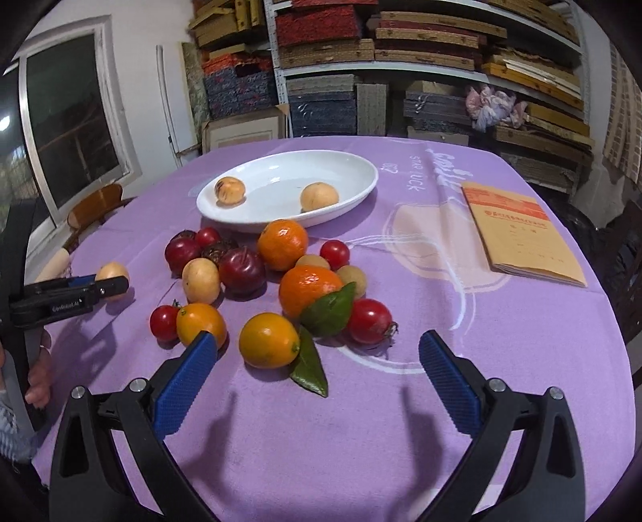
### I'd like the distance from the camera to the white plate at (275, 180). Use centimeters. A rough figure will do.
Looks like 40 centimeters.

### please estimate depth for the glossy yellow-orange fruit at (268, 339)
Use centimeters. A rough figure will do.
The glossy yellow-orange fruit at (268, 339) sits about 14 centimeters away.

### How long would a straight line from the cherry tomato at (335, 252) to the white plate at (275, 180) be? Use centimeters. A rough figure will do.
They're about 24 centimeters apart.

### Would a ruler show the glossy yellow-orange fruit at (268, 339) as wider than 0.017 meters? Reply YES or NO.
YES

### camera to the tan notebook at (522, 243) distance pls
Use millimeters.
Depth: 213 millimeters.

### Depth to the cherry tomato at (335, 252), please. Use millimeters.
The camera is 213 millimeters from the cherry tomato at (335, 252).

